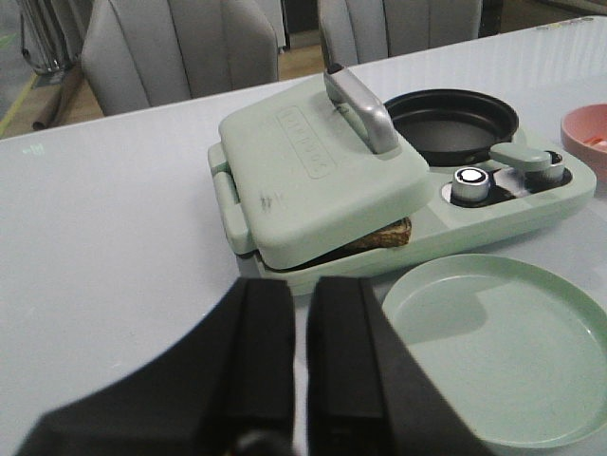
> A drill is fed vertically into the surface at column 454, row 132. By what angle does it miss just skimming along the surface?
Around 88 deg.
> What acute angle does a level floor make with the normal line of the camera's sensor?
Around 39 deg.
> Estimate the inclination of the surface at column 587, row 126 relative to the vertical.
Around 22 deg.
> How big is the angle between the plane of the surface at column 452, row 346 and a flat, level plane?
Around 1 deg.
